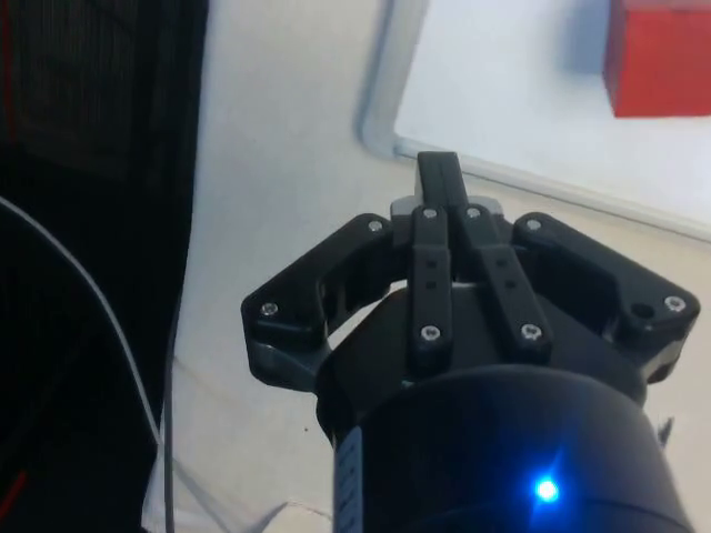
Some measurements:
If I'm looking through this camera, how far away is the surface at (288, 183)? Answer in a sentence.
The z-distance from the camera to the surface at (288, 183) is 42.3 centimetres.
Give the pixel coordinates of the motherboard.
This photo doesn't show any motherboard.
